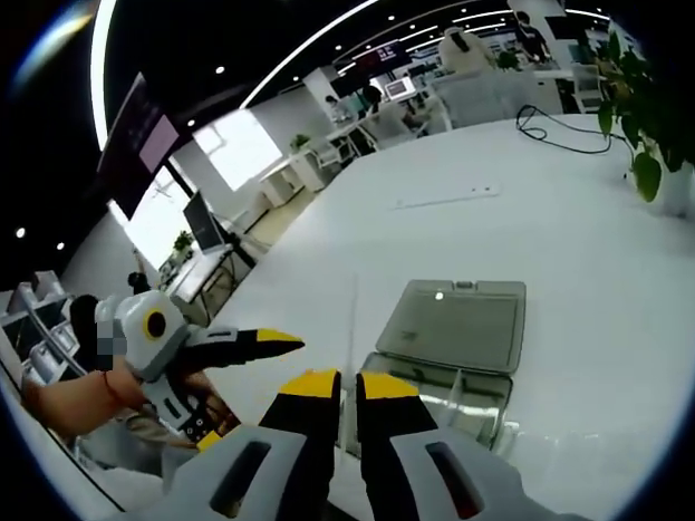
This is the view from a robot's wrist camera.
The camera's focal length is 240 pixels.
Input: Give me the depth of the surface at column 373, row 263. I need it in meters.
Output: about 0.456 meters
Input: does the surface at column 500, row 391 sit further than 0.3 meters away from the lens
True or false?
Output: false
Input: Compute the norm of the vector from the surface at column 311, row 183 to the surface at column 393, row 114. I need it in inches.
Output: about 92.2 inches
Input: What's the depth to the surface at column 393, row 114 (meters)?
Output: about 1.722 meters
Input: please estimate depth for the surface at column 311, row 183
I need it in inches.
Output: about 151.3 inches
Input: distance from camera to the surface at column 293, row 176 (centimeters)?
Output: about 453.6 centimeters
